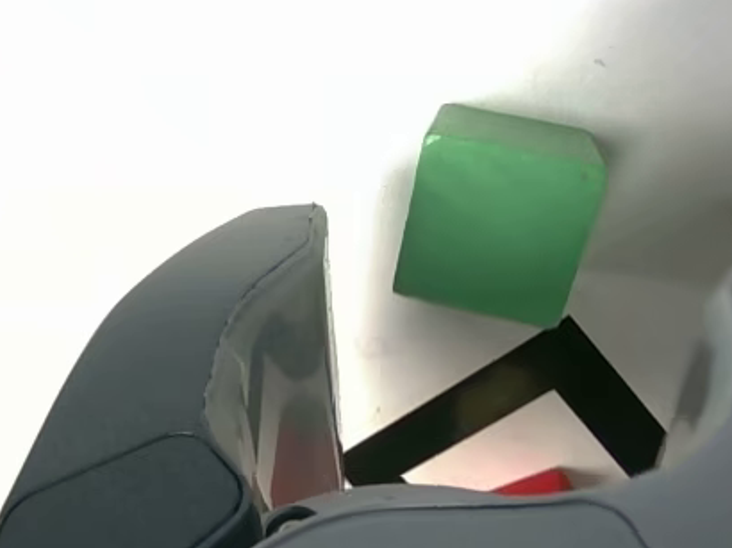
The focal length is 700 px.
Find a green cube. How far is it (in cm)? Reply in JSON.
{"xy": [507, 195], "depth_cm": 15.2}
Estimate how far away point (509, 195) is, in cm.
15.2
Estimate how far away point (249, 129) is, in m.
0.202
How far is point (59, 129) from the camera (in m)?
0.216
